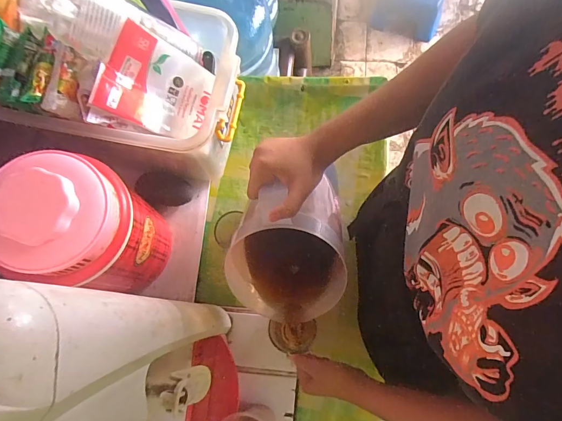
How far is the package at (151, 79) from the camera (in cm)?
52.6
